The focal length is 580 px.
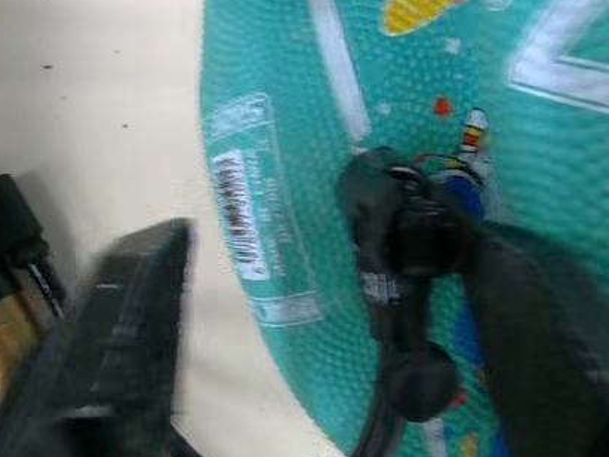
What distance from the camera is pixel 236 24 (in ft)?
0.469

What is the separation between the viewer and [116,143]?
0.207 metres

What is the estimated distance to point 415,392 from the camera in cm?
9.8

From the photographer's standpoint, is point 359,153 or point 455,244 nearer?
point 455,244

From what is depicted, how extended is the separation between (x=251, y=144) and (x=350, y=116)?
0.087 feet

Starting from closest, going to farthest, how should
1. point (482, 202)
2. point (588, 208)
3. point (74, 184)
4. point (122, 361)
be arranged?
point (122, 361), point (588, 208), point (482, 202), point (74, 184)

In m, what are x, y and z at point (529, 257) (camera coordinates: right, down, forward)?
(0.033, 0.004, 0.087)

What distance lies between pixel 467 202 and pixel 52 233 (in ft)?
0.503

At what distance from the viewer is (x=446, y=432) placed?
0.110 metres

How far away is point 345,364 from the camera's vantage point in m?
0.132

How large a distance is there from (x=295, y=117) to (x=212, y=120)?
0.025 meters

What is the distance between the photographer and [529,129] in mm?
91

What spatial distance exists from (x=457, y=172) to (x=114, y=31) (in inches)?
5.78

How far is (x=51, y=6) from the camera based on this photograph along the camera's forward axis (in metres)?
0.200

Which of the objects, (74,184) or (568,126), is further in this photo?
(74,184)

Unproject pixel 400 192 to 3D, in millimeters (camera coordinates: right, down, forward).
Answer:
(16, -6, 100)

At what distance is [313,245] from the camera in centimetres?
13.6

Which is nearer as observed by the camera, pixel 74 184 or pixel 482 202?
pixel 482 202

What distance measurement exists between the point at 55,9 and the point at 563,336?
199 mm

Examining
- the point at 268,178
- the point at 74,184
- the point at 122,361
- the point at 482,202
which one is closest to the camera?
the point at 122,361

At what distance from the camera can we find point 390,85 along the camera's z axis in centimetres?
12.5

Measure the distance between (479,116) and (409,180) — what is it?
0.068ft

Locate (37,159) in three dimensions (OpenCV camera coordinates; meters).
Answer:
(-0.096, -0.025, 0.203)
